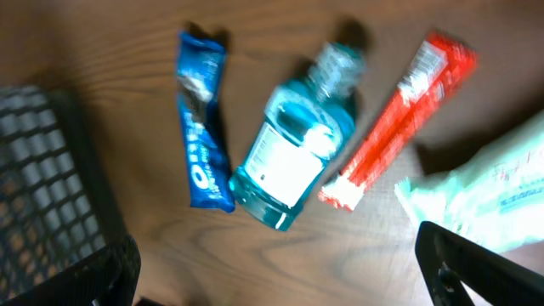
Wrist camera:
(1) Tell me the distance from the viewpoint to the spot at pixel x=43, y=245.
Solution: 376 millimeters.
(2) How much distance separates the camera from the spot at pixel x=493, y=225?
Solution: 179 millimeters.
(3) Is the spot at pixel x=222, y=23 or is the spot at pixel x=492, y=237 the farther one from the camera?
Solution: The spot at pixel x=222, y=23.
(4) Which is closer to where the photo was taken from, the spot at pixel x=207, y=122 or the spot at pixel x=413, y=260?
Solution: The spot at pixel x=413, y=260.
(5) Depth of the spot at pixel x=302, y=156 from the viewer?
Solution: 226 millimeters.
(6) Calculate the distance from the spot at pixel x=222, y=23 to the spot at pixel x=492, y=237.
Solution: 279 millimeters.
